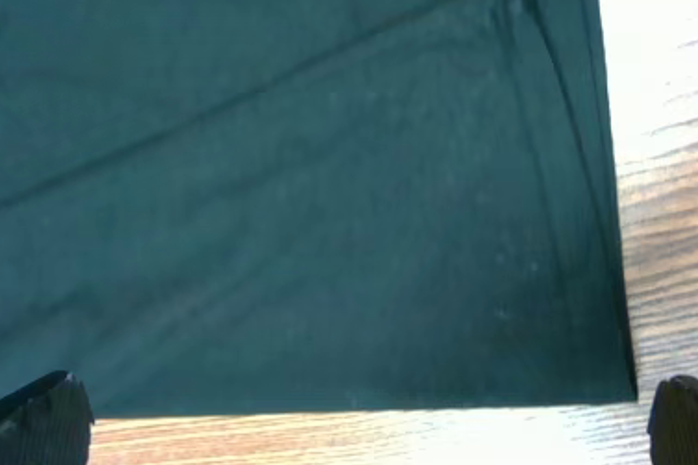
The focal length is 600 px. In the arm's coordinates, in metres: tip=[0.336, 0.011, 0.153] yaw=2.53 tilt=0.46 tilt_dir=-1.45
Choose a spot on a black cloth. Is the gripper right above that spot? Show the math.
Black cloth: pixel (199, 158)
Where the gripper would land: (496, 238)
Gap right in the picture ≈ -0.145 m
Gap up in the picture ≈ 0.031 m
Picture right, in the arm's axes = (cos(yaw), sin(yaw)) = (cos(2.53), sin(2.53)) = (-0.819, 0.574)
Picture up, in the arm's axes = (-sin(yaw), cos(yaw)) = (-0.574, -0.819)
Move = gap right × picture right + gap up × picture up = -0.145 × (-0.819, 0.574) + 0.031 × (-0.574, -0.819) = (0.101, -0.109) m
New position = tip + move = (0.336, 0.011) + (0.101, -0.109) = (0.437, -0.098) m
Distance to move = √(0.101² + (-0.109)²) = 0.149 m
Lined up (within 0.02 m)? 0.149 ≥ 0.02, so no
